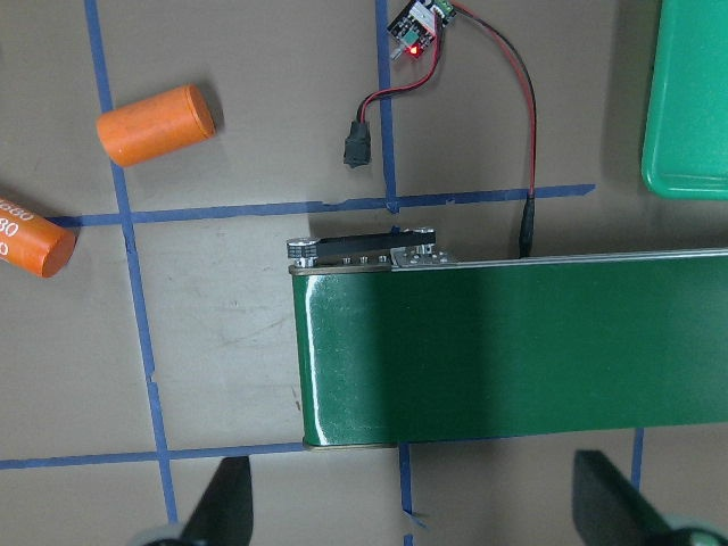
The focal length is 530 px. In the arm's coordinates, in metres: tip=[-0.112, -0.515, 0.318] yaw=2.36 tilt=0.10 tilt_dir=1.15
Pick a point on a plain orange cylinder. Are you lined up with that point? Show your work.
Plain orange cylinder: pixel (145, 130)
Spot straight below the gripper: (372, 280)
Error right in the picture ≈ -0.176 m
Error up in the picture ≈ 0.121 m
Picture right, in the arm's axes = (cos(yaw), sin(yaw)) = (cos(2.36), sin(2.36)) = (-0.710, 0.704)
Picture up, in the arm's axes = (-sin(yaw), cos(yaw)) = (-0.704, -0.710)
Move = error right · picture right + error up · picture up = -0.176 · (-0.710, 0.704) + 0.121 · (-0.704, -0.710) = (0.040, -0.210) m
Target = tip + move = (-0.112, -0.515) + (0.040, -0.210) = (-0.072, -0.725) m
Length of the move = √(0.040² + (-0.210)²) = 0.214 m
Lined up (within 0.02 m)? 0.214 ≥ 0.02, so no
